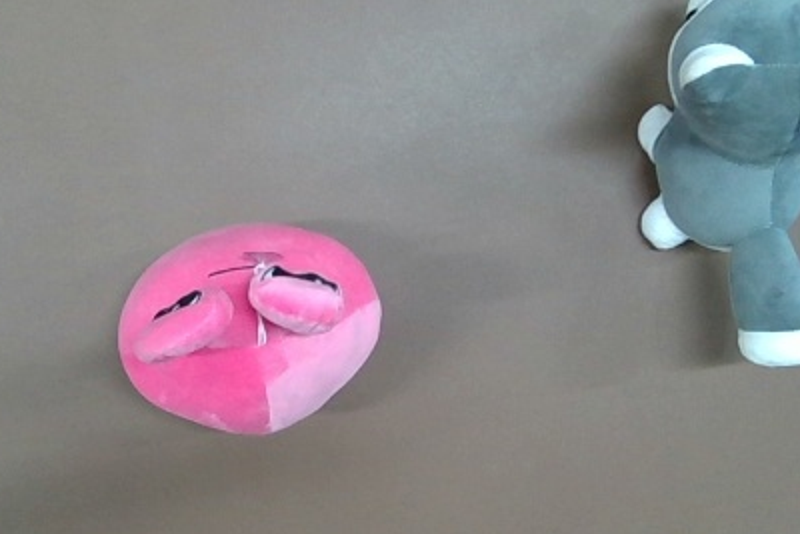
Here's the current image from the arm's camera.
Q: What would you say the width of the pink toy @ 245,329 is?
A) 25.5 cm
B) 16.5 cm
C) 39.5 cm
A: B
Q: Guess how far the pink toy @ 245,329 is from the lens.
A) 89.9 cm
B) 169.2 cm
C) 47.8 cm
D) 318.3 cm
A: C
